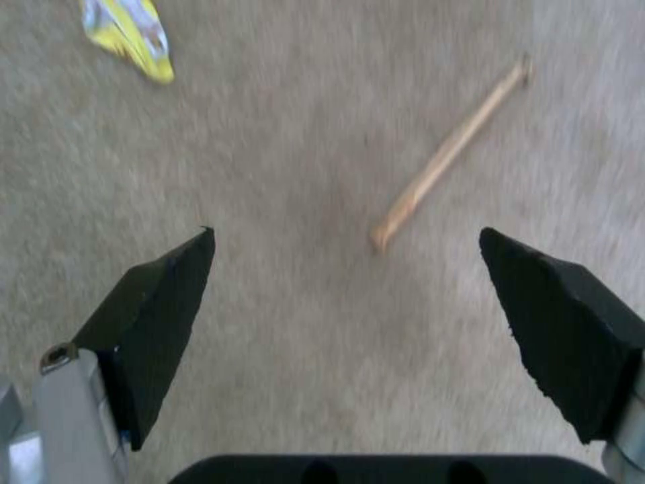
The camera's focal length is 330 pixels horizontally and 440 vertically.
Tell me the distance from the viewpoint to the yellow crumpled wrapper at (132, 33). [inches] 13.1 in from the camera.
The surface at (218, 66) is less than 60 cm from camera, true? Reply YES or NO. YES.
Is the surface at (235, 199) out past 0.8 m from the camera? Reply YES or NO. NO.
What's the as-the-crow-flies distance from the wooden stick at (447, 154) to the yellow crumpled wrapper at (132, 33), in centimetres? About 35.3 cm.
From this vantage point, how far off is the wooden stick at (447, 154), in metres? The wooden stick at (447, 154) sits about 0.372 m away.
